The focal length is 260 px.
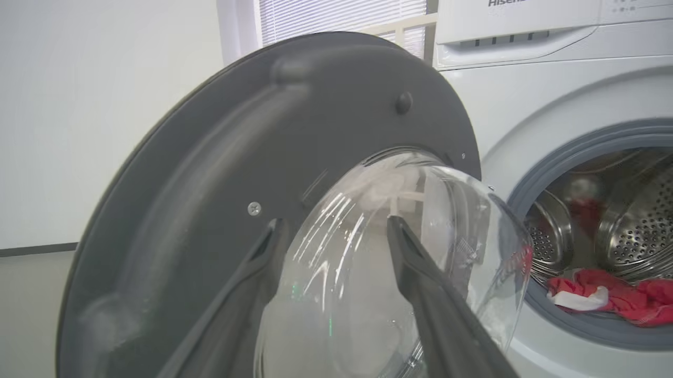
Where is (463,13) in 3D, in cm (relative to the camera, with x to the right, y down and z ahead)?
(19.2, -25.4, 37.3)

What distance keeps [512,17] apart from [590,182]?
20.70 inches

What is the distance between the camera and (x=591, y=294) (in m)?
0.43

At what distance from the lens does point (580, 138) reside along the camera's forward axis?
0.33 meters

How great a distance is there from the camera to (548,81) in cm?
32.2

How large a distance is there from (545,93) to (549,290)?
333 millimetres

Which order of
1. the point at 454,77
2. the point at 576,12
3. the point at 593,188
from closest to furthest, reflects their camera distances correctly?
the point at 576,12 → the point at 454,77 → the point at 593,188

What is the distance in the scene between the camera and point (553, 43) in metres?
0.31

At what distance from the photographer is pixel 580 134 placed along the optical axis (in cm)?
32.8

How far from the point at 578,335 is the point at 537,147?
30.9 centimetres

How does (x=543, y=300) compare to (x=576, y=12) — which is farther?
(x=543, y=300)

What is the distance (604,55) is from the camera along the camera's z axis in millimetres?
284

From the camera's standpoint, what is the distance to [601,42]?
283mm

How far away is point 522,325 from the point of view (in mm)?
429

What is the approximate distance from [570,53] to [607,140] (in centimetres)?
12.2

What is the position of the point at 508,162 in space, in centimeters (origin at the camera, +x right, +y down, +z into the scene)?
(26.5, -3.2, 38.8)

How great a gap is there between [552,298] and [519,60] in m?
0.39

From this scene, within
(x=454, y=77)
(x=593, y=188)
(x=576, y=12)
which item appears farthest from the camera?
(x=593, y=188)

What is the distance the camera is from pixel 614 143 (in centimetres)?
30.7

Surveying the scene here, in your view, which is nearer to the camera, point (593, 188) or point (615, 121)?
point (615, 121)

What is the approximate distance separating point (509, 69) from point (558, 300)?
0.39m

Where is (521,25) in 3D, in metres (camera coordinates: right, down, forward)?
(0.248, -0.210, 0.327)
